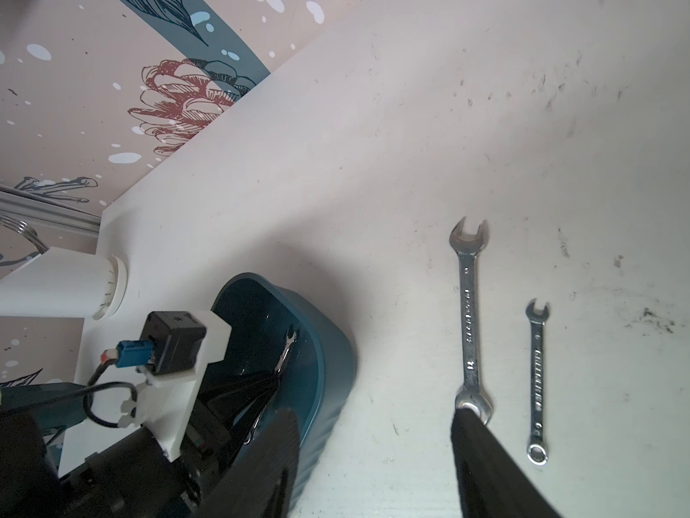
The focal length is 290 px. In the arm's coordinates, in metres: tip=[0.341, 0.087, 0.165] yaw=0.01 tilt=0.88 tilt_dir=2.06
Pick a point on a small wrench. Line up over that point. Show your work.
Small wrench: at (535, 452)
Spot straight below the gripper: (471, 381)
Gap right in the image ≈ 0.039 m
Gap up in the image ≈ -0.039 m
Image right, in the arm's axes = (cos(yaw), sin(yaw)) = (cos(0.01), sin(0.01)) = (1.000, 0.010)
Image up, in the arm's axes = (-sin(yaw), cos(yaw)) = (-0.010, 1.000)
Move = gap right × image right + gap up × image up = 0.039 × (1.000, 0.010) + (-0.039) × (-0.010, 1.000) = (0.039, -0.039) m
Goal = tip + move = (0.341, 0.087) + (0.039, -0.039) = (0.380, 0.048) m
Distance to move = √(0.039² + (-0.039)²) = 0.055 m
Lined up before moving (within 0.02 m)? 0.055 ≥ 0.02, so no
